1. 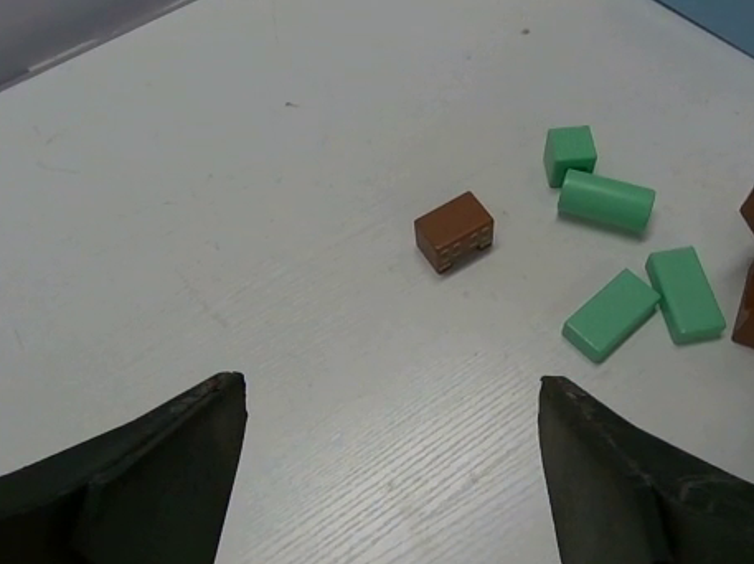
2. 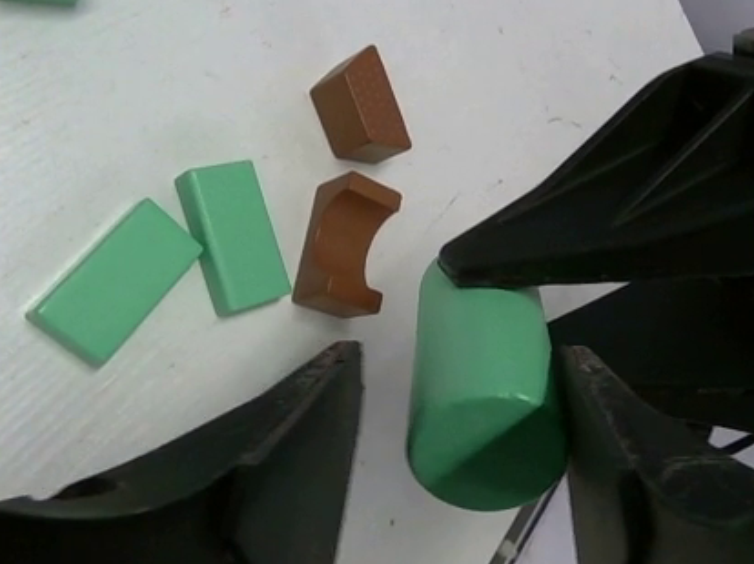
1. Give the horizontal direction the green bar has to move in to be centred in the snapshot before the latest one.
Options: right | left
left
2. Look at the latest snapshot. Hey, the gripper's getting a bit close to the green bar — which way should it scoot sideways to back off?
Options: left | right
right
